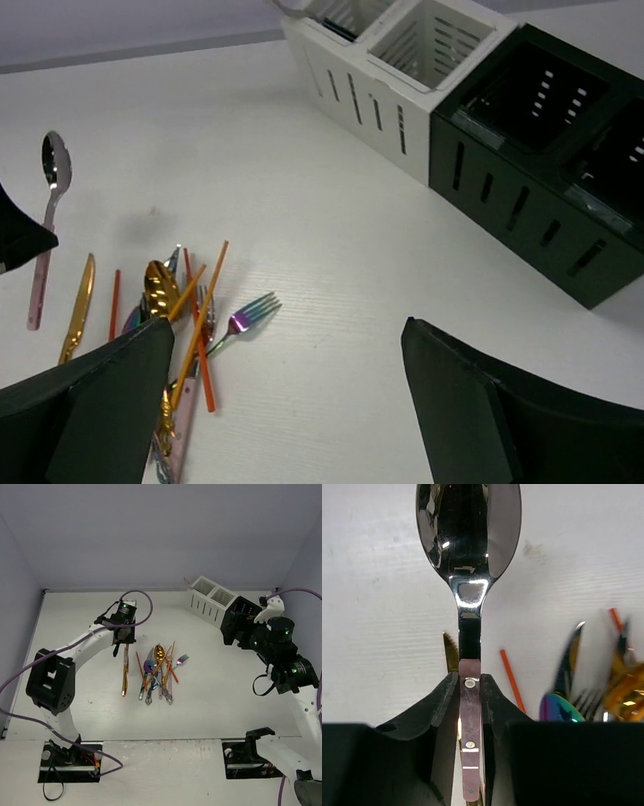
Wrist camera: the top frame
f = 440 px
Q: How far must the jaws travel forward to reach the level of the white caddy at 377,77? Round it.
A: Something like 29 centimeters.
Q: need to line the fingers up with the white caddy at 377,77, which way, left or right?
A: For the white caddy at 377,77, it's right.
